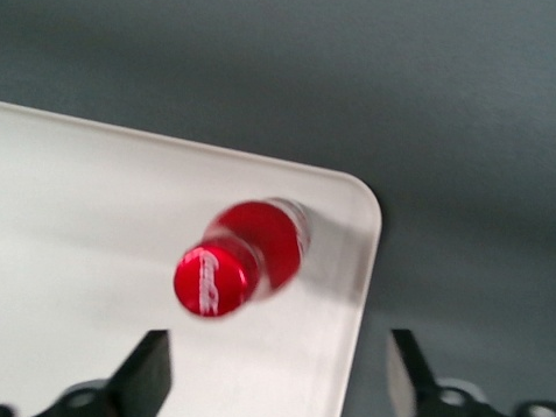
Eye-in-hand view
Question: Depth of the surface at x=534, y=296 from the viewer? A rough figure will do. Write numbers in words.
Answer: thirty-two centimetres

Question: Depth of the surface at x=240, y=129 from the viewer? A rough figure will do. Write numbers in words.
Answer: thirty-four centimetres

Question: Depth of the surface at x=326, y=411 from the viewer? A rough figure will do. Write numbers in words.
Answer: thirty-four centimetres

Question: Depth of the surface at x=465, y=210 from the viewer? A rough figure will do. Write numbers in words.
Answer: thirty-three centimetres

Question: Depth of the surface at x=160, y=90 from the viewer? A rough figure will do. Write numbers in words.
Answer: thirty-five centimetres

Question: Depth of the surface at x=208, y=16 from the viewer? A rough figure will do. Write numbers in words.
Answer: thirty-four centimetres

